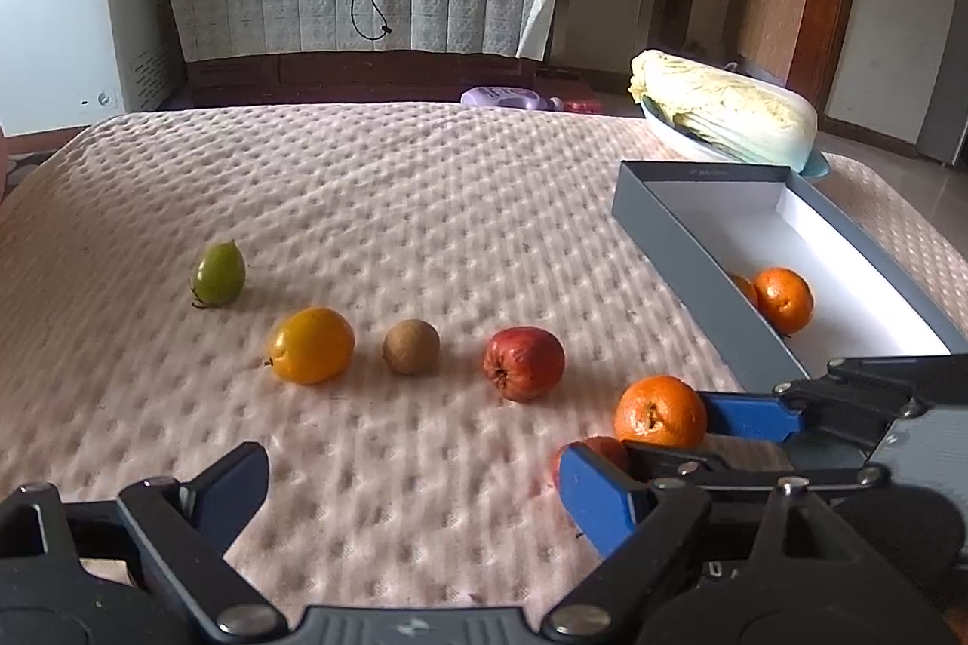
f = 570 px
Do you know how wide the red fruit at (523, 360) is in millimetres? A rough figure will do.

33

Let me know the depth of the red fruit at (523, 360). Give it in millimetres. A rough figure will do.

233

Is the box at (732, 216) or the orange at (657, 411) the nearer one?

orange

